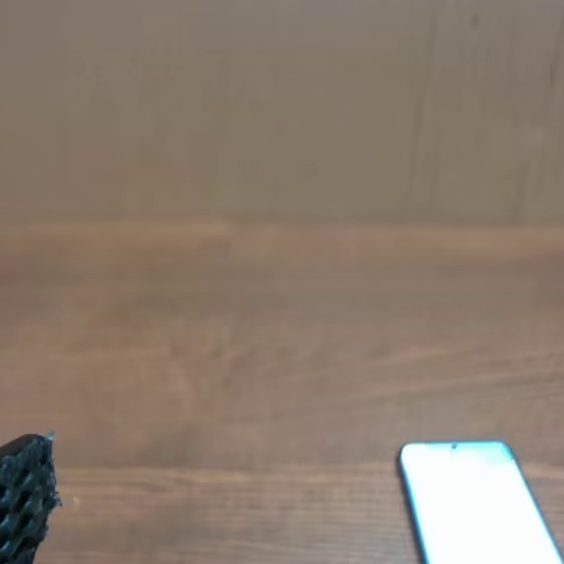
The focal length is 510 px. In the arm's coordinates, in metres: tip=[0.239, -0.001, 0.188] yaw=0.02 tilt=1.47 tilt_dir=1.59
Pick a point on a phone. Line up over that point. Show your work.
Phone: pixel (478, 519)
Where the gripper would land: below the picture
Error right in the picture ≈ 0.114 m
Error up in the picture ≈ 0.119 m
Picture right, in the arm's axes = (cos(yaw), sin(yaw)) = (cos(0.02), sin(0.02)) = (1.000, 0.020)
Picture up, in the arm's axes = (-sin(yaw), cos(yaw)) = (-0.020, 1.000)
Move = error right · picture right + error up · picture up = 0.114 · (1.000, 0.020) + 0.119 · (-0.020, 1.000) = (0.112, 0.121) m
Target = tip + move = (0.239, -0.001) + (0.112, 0.121) = (0.351, 0.120) m
Distance to move = √(0.112² + 0.121²) = 0.165 m
Lined up before moving (within 0.02 m)? 0.165 ≥ 0.02, so no
